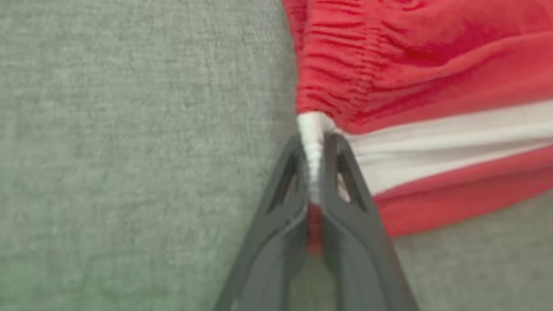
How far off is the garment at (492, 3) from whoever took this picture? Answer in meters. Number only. 0.142
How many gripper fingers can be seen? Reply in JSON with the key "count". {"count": 2}
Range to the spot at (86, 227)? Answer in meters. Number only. 0.097
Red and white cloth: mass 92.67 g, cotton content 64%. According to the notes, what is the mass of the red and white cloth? 92.67 g
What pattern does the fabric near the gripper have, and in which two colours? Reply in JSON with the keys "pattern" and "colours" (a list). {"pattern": "striped", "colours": ["red", "white"]}
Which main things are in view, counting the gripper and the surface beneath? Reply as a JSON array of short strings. ["red and white cloth", "dark gripper fingers", "grey-green surface"]
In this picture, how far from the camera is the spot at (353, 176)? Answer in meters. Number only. 0.093
